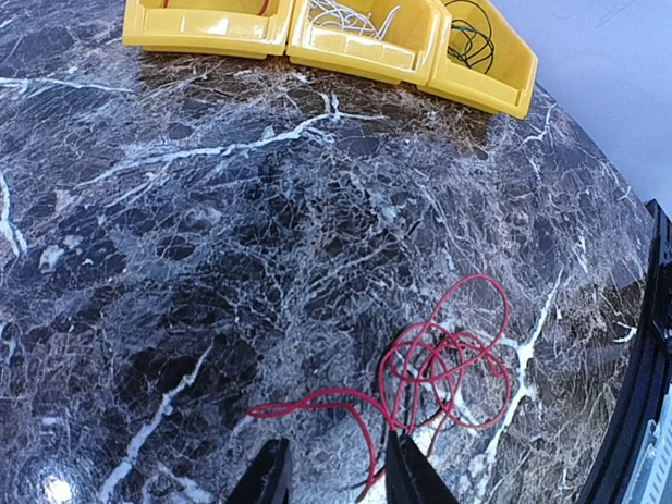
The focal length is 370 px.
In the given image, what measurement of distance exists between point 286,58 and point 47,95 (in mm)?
194

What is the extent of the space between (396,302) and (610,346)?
8.62 inches

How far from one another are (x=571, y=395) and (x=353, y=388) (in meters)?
0.17

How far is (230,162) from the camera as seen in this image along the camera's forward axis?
21.6 centimetres

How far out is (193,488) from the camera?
13.2 cm

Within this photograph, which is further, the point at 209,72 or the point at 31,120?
the point at 209,72

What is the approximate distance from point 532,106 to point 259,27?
357mm

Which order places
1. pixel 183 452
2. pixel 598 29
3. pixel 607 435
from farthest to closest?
pixel 598 29 > pixel 607 435 > pixel 183 452

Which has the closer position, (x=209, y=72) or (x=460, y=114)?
(x=209, y=72)

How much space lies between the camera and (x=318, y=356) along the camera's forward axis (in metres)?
0.18

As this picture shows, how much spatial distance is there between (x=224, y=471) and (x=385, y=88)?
1.007 ft

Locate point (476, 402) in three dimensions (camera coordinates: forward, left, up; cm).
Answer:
(19.6, -8.2, -8.7)

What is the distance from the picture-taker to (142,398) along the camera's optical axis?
0.14m

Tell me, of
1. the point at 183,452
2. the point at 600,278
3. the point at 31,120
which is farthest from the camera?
the point at 600,278

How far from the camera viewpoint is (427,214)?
0.25 metres

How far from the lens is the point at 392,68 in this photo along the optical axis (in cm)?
27.1

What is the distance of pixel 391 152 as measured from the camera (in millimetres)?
267

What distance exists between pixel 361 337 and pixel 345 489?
79mm

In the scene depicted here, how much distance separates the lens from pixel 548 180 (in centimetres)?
33.5

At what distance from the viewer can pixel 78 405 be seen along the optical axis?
13.0 cm

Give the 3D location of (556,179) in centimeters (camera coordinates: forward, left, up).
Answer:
(34.3, -23.2, 7.7)

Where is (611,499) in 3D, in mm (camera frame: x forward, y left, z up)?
(190, -216, -191)

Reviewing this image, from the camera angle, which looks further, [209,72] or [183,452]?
[209,72]
